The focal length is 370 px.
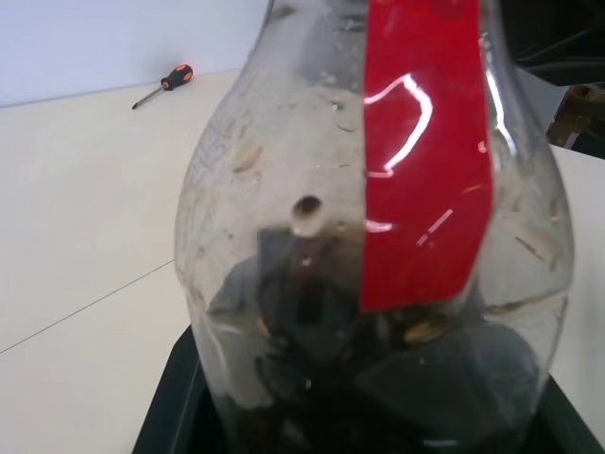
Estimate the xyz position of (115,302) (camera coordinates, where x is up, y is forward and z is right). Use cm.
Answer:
(-4.8, 23.6, -12.0)

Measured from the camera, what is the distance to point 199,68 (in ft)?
2.14

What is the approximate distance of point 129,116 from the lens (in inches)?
19.26

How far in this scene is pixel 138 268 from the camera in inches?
10.28

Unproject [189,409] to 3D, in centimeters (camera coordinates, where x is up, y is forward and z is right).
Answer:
(-3.0, 6.0, -1.9)

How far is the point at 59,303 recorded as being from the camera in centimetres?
22.9

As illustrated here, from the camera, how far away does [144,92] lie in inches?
22.43

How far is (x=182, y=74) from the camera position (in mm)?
592

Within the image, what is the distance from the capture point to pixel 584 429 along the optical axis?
0.06 metres

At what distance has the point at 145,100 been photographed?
54.0 centimetres

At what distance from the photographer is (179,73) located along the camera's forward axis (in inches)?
23.07

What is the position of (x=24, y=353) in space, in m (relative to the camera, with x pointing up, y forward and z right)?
(-0.069, 0.199, -0.153)

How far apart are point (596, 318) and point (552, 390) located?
0.25 metres
